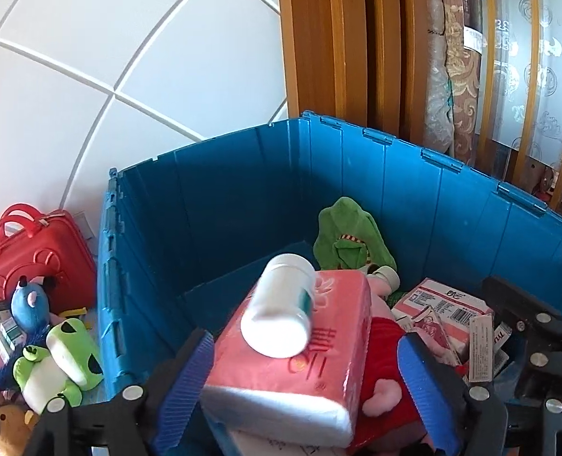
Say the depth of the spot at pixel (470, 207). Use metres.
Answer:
0.302 m
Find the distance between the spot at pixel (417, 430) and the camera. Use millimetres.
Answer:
132 mm
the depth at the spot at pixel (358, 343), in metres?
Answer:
0.145 m
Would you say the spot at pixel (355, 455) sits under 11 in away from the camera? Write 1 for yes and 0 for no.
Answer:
1
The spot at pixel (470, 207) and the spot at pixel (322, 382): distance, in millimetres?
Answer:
296 mm
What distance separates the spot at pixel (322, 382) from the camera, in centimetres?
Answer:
12.2 cm
